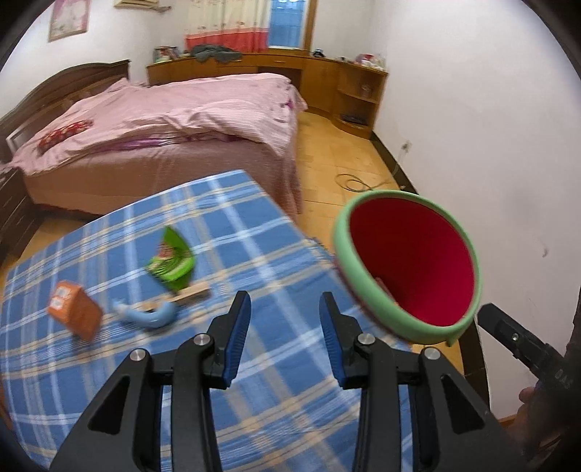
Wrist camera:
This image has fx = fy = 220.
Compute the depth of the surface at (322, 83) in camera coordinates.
~221.1 centimeters
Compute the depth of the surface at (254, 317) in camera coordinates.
~20.4 centimeters
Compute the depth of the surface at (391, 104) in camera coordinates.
~157.5 centimeters
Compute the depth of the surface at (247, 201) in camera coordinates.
~32.3 centimeters
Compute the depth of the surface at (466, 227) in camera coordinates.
~79.9 centimeters
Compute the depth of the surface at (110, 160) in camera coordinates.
~66.5 centimeters
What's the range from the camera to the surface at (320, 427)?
~13.5 centimeters
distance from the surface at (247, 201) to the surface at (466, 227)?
~101.9 centimeters
